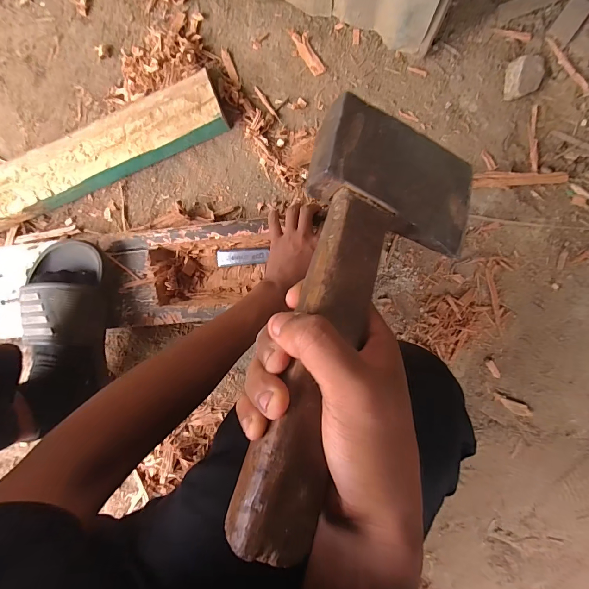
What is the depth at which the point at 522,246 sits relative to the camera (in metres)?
0.489

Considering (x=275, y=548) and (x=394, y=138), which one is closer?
(x=275, y=548)

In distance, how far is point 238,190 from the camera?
54.2 cm

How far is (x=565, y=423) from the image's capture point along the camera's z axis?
0.504m

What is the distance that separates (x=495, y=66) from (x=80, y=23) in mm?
645

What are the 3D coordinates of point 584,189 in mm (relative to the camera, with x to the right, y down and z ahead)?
(419, -152, 492)

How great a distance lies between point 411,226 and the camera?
0.201 m

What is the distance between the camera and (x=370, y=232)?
0.186m

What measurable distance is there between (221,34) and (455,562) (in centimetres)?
90.5

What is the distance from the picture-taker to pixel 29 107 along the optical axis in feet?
1.880

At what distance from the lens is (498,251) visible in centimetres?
49.2

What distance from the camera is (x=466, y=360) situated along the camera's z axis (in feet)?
1.682

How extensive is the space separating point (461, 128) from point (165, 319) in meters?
0.517

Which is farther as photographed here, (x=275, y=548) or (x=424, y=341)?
(x=424, y=341)

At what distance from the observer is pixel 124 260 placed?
0.511m

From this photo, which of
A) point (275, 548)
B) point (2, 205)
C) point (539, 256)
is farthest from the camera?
point (2, 205)

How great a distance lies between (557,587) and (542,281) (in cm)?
47.8

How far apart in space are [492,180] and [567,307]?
0.213 meters

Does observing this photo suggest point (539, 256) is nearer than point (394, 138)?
No

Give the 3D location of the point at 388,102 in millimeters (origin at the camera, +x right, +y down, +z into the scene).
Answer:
(139, -285, 505)

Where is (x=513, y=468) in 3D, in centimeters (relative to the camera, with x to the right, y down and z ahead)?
(33.2, 26.4, 51.5)

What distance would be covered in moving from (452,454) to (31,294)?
512 mm

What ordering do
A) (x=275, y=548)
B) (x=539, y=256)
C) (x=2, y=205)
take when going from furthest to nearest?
1. (x=2, y=205)
2. (x=539, y=256)
3. (x=275, y=548)
